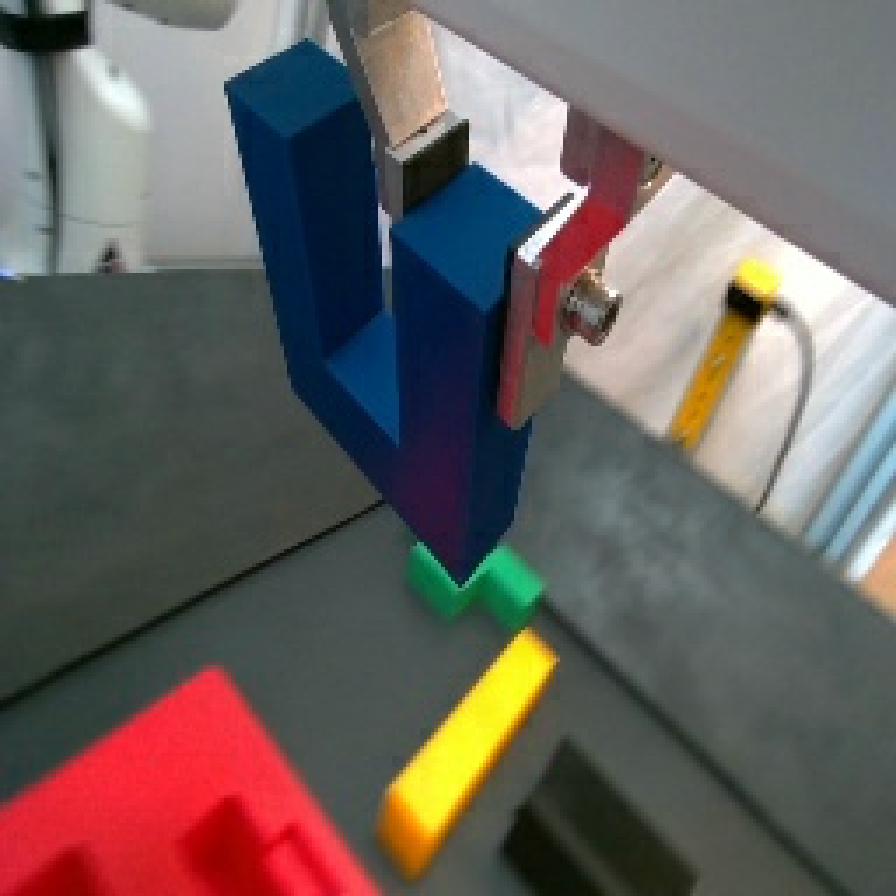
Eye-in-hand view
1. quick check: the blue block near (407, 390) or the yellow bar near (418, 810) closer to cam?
The blue block is the nearer one.
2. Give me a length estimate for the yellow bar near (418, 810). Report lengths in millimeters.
It comes to about 202 mm.
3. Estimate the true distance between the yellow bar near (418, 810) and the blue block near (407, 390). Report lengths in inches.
Around 11.0 in, point to point.
